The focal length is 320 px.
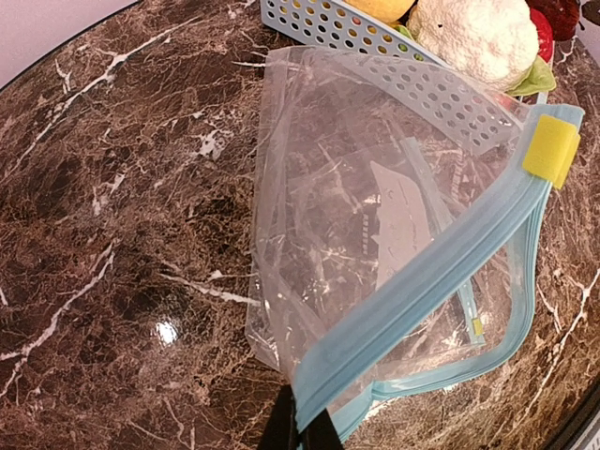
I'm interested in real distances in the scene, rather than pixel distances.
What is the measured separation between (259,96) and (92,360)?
28.1 centimetres

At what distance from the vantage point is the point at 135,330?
0.233 metres

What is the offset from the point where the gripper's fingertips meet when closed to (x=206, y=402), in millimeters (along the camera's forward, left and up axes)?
(133, 71, -87)

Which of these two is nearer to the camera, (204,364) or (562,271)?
(204,364)

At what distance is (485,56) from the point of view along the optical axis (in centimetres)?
18.6

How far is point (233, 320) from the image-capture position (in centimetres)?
24.1

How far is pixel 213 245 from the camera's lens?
0.252 m

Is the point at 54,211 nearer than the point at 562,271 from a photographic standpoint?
Yes

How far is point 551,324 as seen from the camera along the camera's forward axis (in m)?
0.256

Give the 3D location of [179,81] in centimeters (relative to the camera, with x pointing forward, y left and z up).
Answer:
(28.1, 11.0, 14.2)

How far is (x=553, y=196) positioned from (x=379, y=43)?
0.870 ft

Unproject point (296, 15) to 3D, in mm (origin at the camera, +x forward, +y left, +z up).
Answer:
(263, -5, 202)

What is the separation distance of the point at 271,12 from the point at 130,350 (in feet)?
1.123

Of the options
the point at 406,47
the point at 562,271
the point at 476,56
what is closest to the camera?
the point at 476,56

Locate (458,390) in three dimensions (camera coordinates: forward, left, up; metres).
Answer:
(0.238, -0.151, -0.149)

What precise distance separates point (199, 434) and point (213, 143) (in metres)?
0.248

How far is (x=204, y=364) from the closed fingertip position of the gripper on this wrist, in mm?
166

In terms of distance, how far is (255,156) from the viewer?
0.881 feet

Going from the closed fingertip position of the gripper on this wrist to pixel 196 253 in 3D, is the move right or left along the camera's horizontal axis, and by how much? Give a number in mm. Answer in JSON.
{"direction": "left", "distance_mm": 79}

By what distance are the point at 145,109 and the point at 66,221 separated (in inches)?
5.13

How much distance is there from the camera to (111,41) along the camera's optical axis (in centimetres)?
28.9

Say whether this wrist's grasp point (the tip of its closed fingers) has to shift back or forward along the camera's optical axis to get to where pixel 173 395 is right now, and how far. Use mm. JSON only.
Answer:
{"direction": "forward", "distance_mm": 132}

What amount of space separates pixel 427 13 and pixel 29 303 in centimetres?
43.0

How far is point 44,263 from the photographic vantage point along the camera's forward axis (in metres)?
0.237

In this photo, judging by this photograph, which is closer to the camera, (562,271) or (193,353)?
(193,353)

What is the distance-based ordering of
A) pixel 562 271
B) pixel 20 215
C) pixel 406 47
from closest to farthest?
pixel 406 47
pixel 20 215
pixel 562 271

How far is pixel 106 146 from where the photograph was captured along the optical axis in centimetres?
26.3
